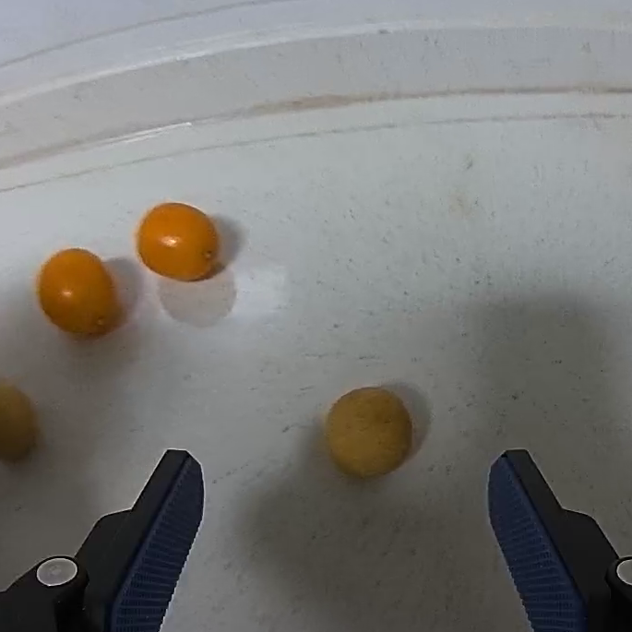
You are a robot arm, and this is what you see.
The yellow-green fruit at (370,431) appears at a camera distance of 155 millimetres.
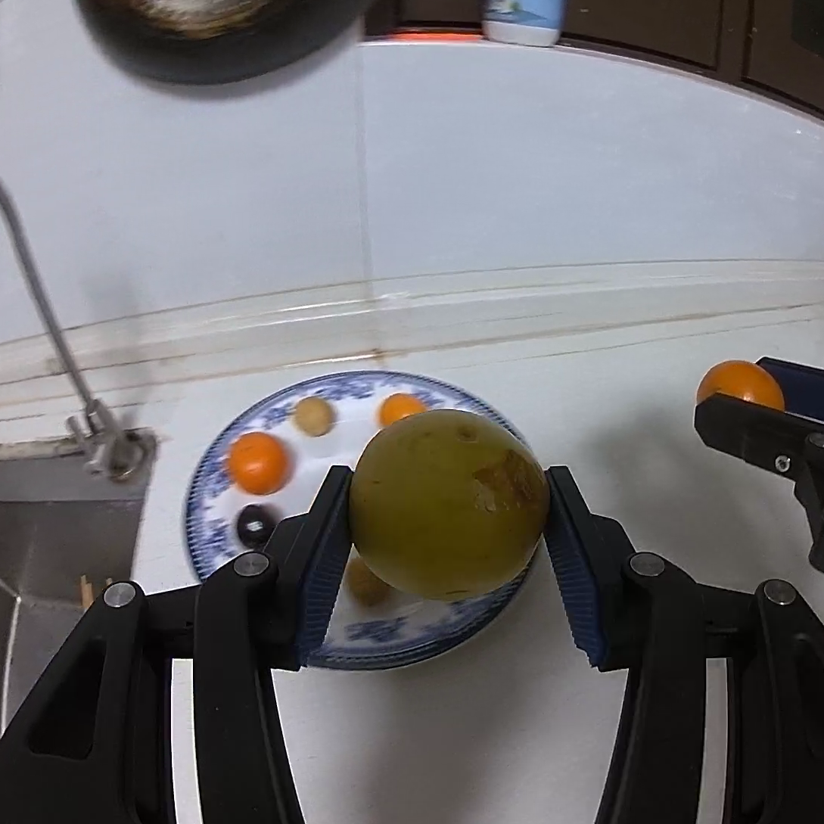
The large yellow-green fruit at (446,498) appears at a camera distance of 89 millimetres.
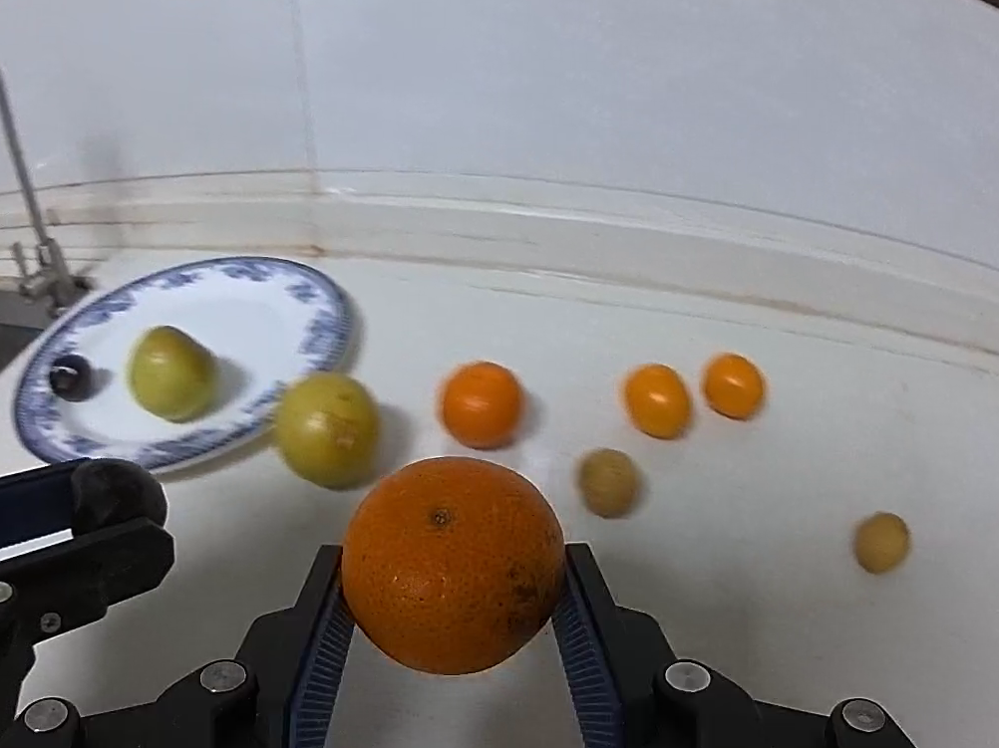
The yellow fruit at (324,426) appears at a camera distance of 243 millimetres.
